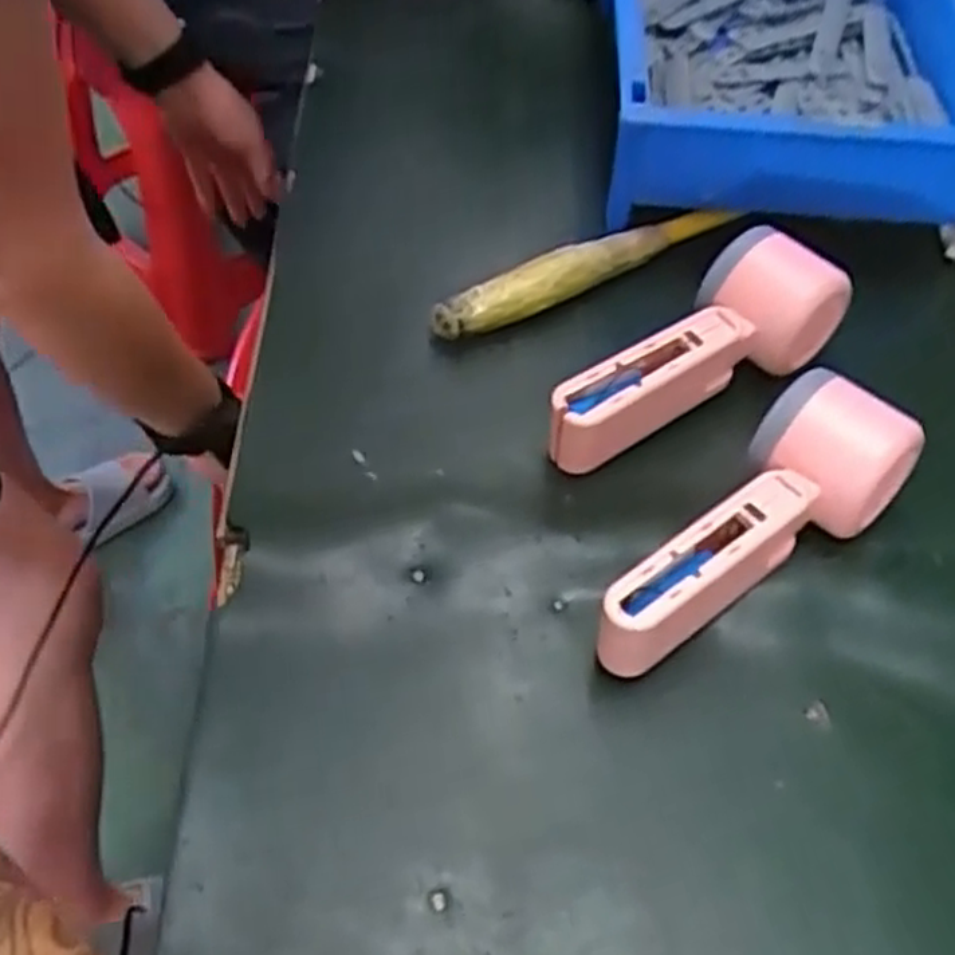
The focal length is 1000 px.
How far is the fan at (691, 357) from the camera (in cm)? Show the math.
Edges: (562, 471), (822, 256)
Physical span ≈ 15.9 cm
Span in the image = √((822 − 562)² + (471 − 256)²) = 337 px
Depth = focal length × physical span ÷ span in the image = 1000 × 15.9 ÷ 337 = 47.2 cm
